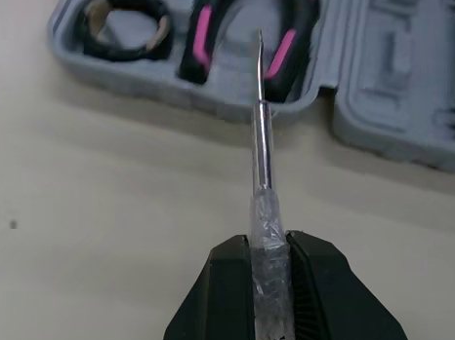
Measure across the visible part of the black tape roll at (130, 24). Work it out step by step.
Actual size ≈ 4.2 cm
Opposite edges: (75, 24), (172, 24)
Apparent size = 172 - 75 = 97 px
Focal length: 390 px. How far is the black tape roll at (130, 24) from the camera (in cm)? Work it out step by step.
Depth = focal length × actual size / apparent size = 390 × 4.2 / 97 = 16.9 cm
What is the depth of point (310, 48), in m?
0.172
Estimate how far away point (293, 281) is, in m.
0.087
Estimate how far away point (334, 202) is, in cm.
16.3
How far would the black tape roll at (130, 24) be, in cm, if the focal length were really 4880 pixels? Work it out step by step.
Depth = focal length × actual size / apparent size = 4880 × 4.2 / 97 = 211.3 cm
